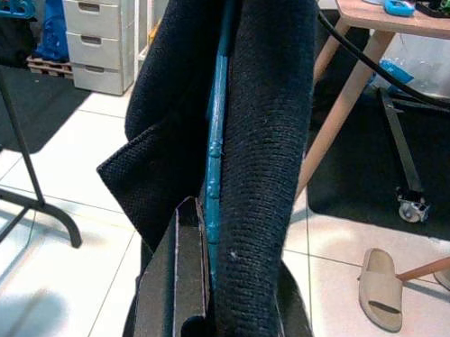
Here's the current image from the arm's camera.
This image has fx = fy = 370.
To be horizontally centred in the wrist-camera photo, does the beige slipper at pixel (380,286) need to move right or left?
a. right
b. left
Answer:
b.
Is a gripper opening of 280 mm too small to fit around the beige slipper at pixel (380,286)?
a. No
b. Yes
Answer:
a.
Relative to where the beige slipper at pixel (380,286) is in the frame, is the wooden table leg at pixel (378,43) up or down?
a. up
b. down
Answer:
a.
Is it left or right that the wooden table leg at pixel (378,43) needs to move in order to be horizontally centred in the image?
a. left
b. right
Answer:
a.
